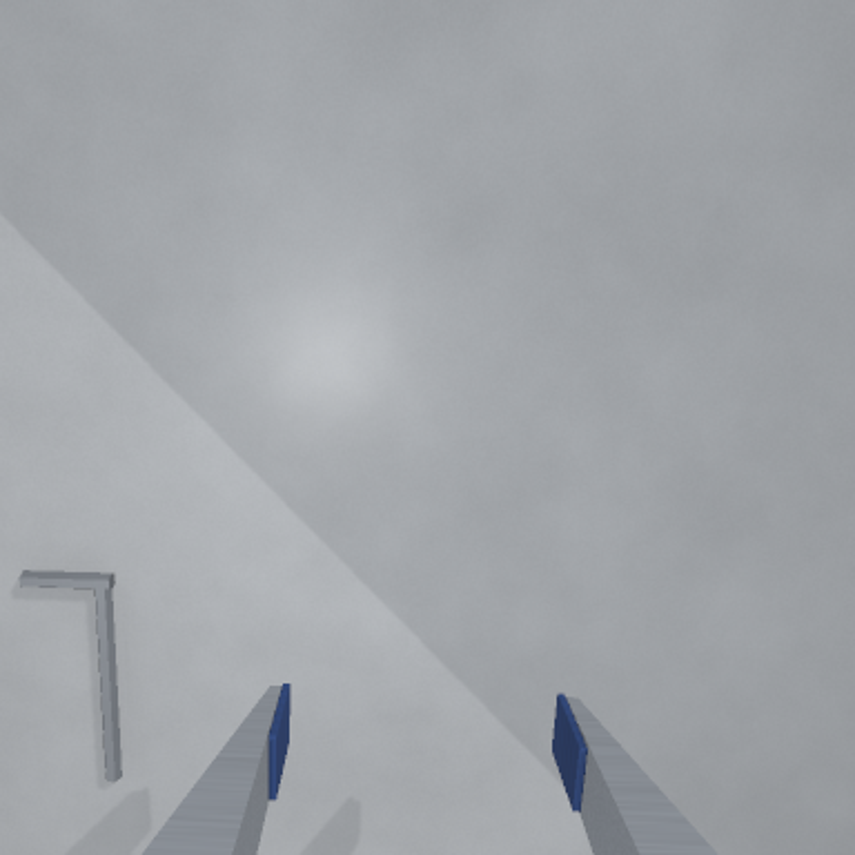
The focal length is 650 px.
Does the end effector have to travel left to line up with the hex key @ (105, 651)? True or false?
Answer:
True.
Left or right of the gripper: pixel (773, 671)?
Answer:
Right.
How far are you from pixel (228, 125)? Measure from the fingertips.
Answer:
Approximately 0.144 m.
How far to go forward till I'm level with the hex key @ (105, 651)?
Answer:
Approximately 0.037 m.
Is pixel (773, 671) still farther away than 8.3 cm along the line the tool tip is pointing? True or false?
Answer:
False.
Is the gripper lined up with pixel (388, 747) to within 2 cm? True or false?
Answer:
False.
